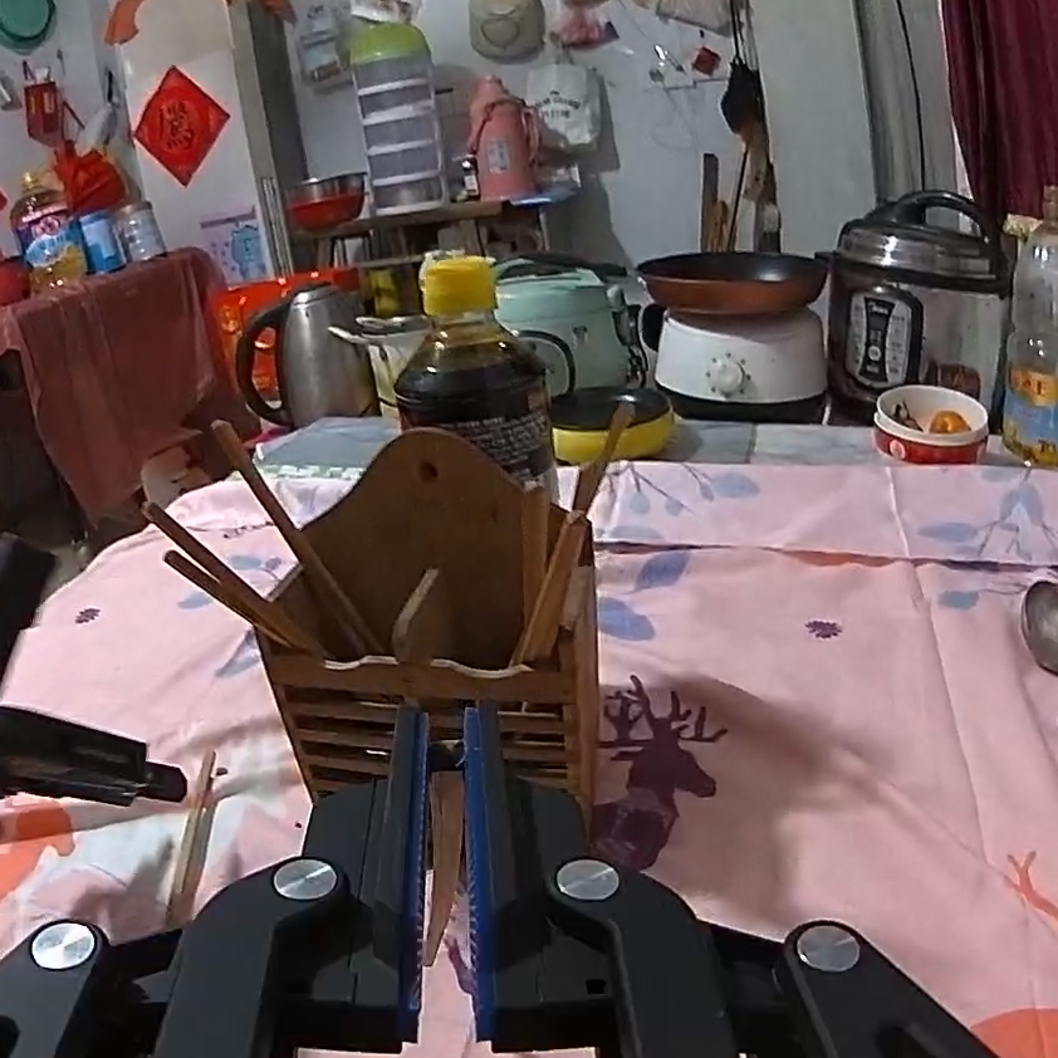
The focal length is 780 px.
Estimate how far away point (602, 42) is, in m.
2.08
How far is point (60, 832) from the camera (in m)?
0.40
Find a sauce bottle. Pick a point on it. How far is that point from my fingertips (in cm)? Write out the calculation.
Where the fingertips would meet: pixel (455, 743), depth ≈ 12.9 cm
Sauce bottle: pixel (471, 382), depth ≈ 35.1 cm
Ahead = object depth − fingertip depth = 35.1 − 12.9 = 22.2 cm
Right of the fingertips ≈ 0.9 cm
Down from the fingertips ≈ -10.5 cm
Distance = √(ahead² + right² + down²) = √(22.2² + 0.9² + (-10.5)²) = 24.6 cm
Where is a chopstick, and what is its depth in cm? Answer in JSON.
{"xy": [338, 603], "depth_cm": 38.0}
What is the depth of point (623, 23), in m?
2.02
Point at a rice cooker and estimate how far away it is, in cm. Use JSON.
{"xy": [919, 292], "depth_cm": 75.0}
